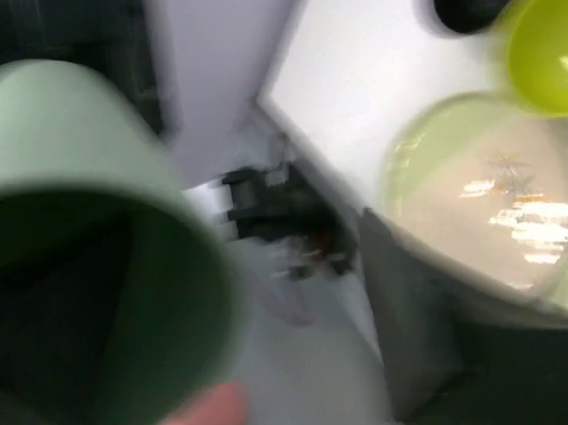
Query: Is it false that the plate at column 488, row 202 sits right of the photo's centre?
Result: no
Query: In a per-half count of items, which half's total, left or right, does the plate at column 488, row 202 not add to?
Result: left
